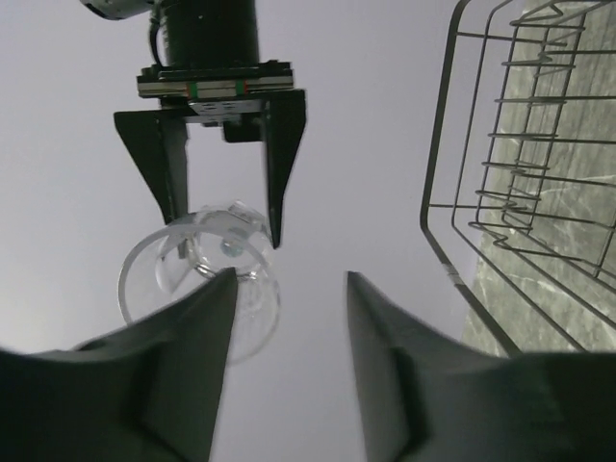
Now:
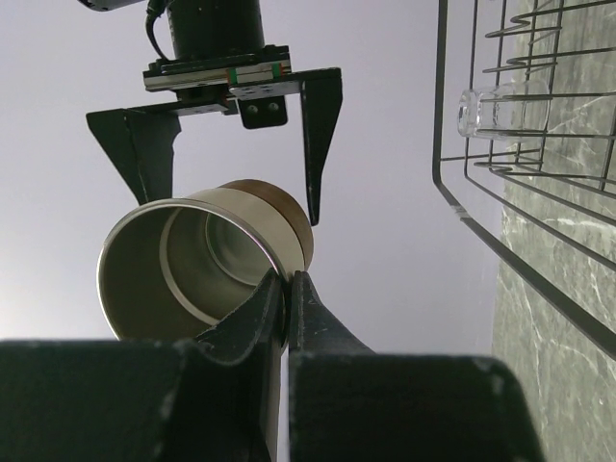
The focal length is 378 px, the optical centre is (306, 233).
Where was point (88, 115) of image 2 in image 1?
moved
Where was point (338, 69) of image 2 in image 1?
moved
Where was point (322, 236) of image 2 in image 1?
[300, 261]
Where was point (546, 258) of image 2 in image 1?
[521, 315]
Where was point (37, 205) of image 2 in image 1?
out of view
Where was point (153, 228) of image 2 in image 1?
moved
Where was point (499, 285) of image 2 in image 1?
[467, 326]
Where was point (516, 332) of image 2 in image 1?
hidden
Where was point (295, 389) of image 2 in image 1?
on the gripper
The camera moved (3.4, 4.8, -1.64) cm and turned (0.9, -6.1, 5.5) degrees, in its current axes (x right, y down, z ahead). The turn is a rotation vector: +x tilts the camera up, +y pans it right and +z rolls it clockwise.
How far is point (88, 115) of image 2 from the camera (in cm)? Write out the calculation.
Same point in image 1: it moved, so can't triangulate
Depth: about 20.1 cm
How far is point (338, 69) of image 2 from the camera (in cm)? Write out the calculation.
Same point in image 1: it moved, so can't triangulate
Depth: about 19.9 cm
